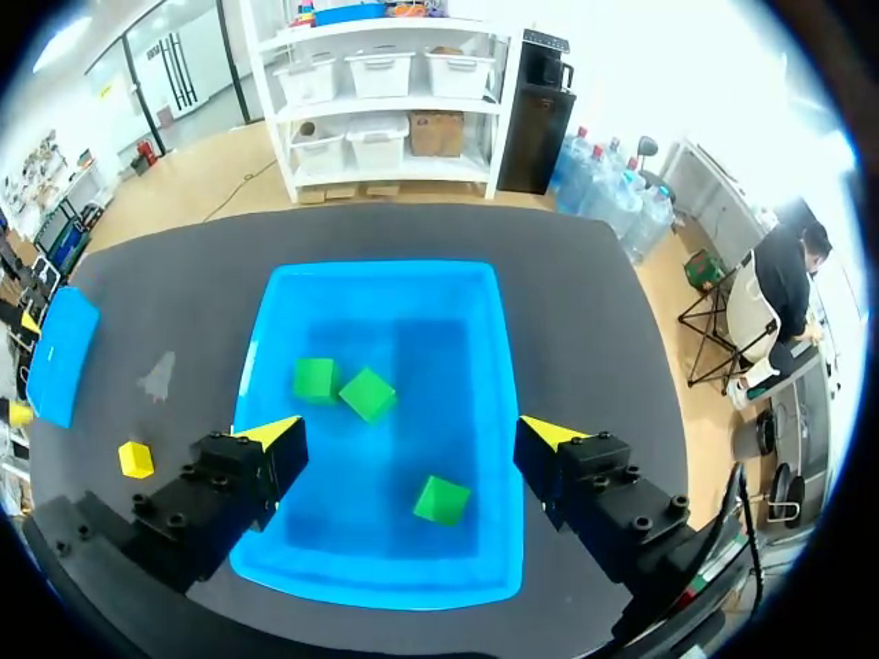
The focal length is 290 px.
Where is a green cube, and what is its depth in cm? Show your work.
Pixel: (371, 397)
Edge pixels: (352, 378), (385, 410)
Size in pixels = √((385 − 352)² + (410 − 378)²) = 46 px
True size ≈ 3.2 cm
Depth = focal length × true size ÷ size in pixels = 290 × 3.2 ÷ 46 = 20.2 cm
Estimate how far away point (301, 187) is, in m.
1.458
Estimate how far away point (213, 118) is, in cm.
207.6
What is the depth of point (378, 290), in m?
0.221
